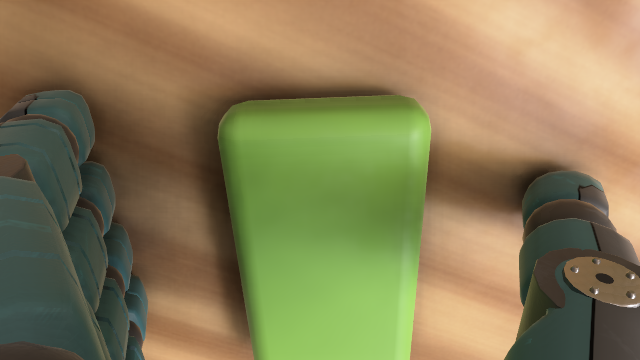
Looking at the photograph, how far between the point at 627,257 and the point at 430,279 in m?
0.09

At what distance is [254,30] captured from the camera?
0.488ft

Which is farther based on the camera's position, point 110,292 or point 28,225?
point 110,292

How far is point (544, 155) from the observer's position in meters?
0.17

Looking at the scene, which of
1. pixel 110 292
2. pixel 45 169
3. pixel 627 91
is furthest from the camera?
pixel 627 91

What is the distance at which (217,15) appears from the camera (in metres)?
0.15

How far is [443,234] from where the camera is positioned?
0.19 m

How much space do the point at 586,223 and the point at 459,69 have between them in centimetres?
6.7

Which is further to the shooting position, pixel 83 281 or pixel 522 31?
pixel 522 31

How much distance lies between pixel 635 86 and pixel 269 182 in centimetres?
14.2

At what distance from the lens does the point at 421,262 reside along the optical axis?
0.20 metres

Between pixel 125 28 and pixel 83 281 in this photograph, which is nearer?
pixel 83 281

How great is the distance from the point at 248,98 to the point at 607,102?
138 millimetres

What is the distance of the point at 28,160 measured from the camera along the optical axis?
0.10 meters

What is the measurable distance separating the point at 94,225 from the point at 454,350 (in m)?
0.19

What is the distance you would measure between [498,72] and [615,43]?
0.136 feet

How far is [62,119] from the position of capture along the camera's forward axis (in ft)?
0.44

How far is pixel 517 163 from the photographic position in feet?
0.57

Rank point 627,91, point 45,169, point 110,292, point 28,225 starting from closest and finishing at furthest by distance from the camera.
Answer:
1. point 28,225
2. point 45,169
3. point 110,292
4. point 627,91

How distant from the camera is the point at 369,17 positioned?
0.483ft

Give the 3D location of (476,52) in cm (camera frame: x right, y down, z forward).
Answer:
(5.7, -4.6, 15.3)

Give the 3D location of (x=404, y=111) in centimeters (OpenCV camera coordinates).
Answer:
(2.8, -2.3, 13.9)

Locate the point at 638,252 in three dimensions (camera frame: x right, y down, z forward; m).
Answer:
(0.149, 0.034, 0.198)
